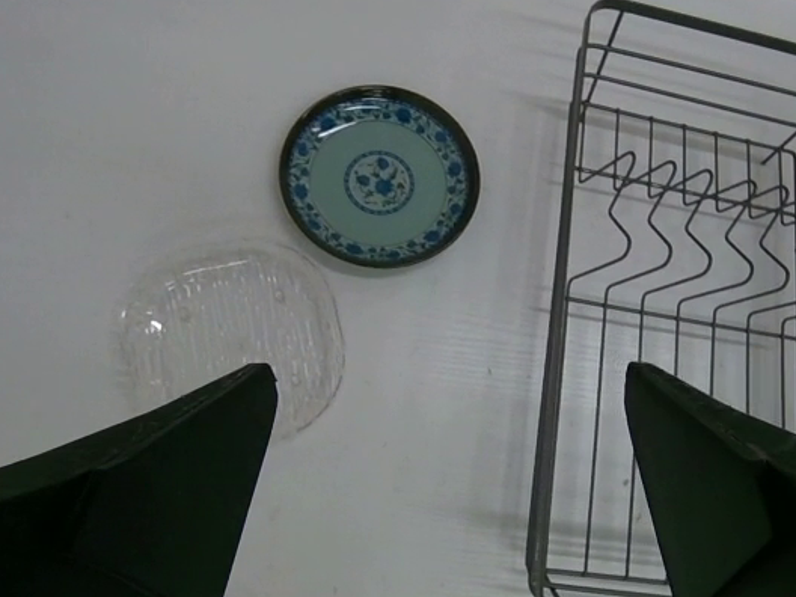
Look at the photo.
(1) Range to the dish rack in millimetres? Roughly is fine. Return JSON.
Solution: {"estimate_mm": 495}
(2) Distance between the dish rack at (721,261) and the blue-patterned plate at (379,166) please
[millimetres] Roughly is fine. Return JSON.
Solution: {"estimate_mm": 294}
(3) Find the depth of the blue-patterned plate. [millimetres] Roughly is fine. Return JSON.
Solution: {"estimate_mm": 459}
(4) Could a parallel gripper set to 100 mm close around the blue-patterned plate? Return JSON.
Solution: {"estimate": false}
